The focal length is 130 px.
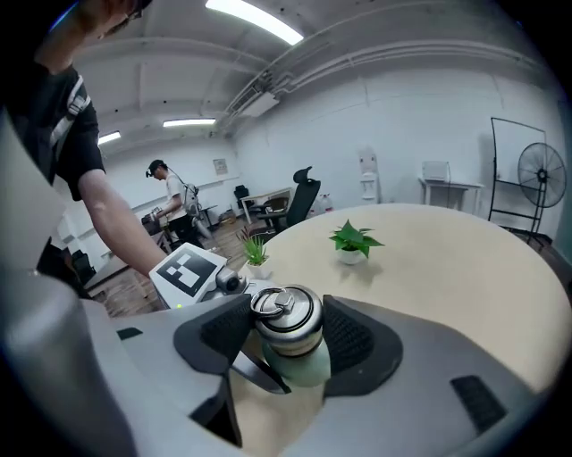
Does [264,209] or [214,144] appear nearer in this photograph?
[264,209]

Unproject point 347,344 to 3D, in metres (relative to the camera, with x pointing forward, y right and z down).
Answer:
(0.072, 0.040, 0.078)

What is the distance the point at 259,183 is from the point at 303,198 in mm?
3031

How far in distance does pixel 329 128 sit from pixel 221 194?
363.5cm

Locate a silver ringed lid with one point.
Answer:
(284, 315)

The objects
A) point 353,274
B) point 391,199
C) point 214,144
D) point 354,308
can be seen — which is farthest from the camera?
point 214,144

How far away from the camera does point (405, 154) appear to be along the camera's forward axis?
1533mm

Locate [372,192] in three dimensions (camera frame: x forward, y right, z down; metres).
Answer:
(1.955, 1.373, -0.622)

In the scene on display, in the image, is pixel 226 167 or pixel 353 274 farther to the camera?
pixel 226 167

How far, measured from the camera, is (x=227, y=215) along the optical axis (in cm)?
429.1

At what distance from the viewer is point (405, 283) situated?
0.209 m

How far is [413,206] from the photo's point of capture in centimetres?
53.7

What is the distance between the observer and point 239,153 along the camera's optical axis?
402.4 centimetres

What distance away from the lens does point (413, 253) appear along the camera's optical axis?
27.2 cm

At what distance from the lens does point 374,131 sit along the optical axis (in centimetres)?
168.6

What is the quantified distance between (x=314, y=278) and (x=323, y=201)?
253.3 centimetres

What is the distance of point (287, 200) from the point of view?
8.536 ft

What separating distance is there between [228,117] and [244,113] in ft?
2.299
